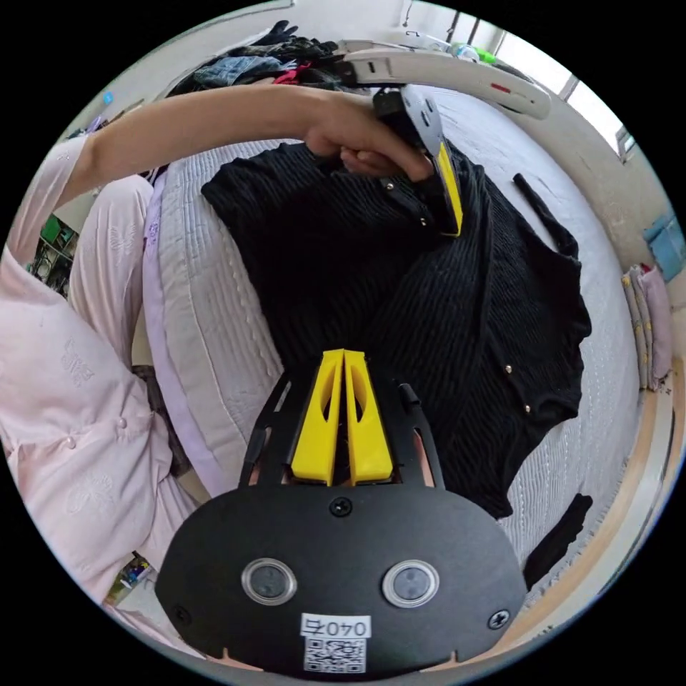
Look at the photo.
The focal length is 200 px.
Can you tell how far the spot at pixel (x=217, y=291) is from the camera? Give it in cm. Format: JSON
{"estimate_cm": 14.5}
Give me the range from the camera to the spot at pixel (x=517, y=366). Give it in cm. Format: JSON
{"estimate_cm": 14.6}
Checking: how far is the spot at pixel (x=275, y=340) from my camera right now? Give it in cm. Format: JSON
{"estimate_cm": 13.8}
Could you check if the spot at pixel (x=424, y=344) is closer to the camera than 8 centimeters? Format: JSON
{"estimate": false}
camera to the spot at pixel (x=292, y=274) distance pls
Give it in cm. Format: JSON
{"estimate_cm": 14.1}
